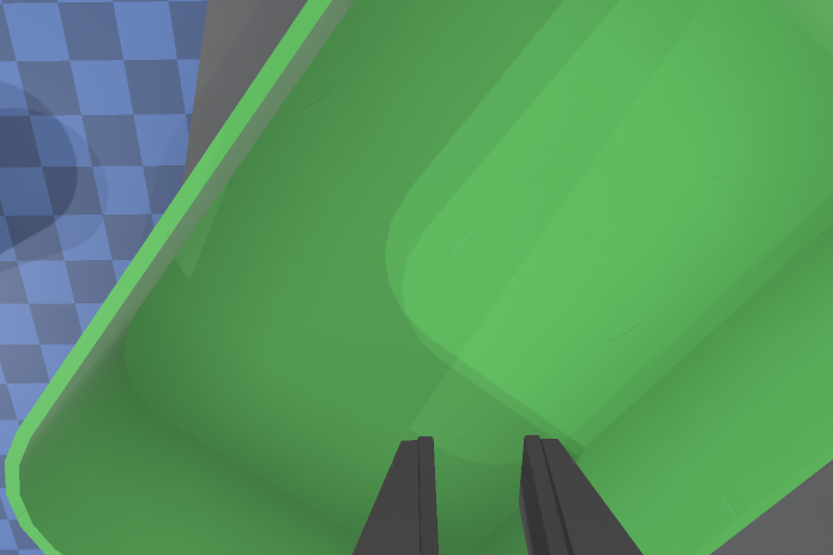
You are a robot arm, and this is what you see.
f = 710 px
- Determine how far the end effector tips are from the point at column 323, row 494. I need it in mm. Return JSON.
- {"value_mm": 126}
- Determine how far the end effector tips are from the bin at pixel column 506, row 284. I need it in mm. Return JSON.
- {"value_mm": 89}
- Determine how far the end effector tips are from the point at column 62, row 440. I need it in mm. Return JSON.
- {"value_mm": 113}
